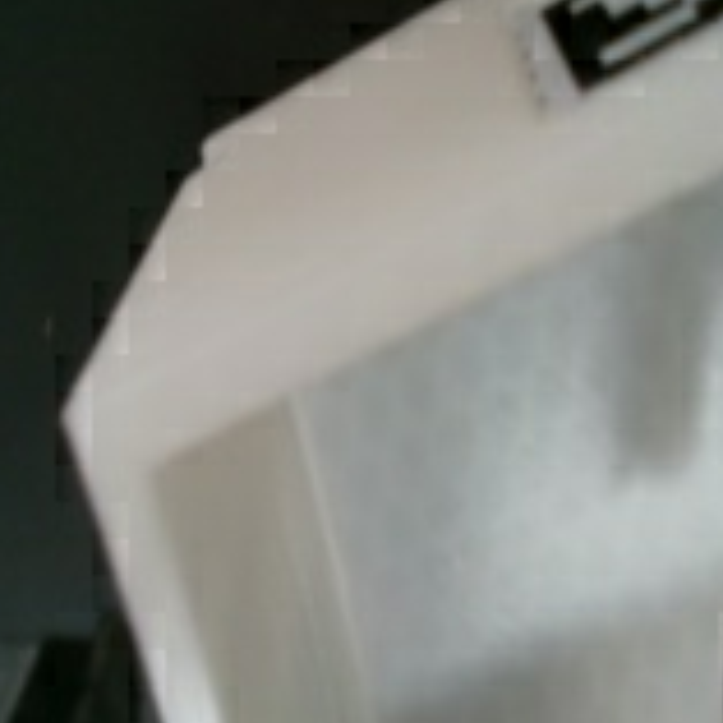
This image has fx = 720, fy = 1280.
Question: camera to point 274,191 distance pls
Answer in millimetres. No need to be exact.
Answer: about 71 mm

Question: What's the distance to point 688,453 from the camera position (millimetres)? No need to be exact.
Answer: about 94 mm

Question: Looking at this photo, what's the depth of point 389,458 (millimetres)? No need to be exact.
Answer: about 98 mm

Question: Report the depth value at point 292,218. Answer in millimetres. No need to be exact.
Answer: about 63 mm

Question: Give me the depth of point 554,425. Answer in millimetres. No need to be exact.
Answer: about 95 mm

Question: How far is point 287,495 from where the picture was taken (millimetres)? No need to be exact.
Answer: about 90 mm

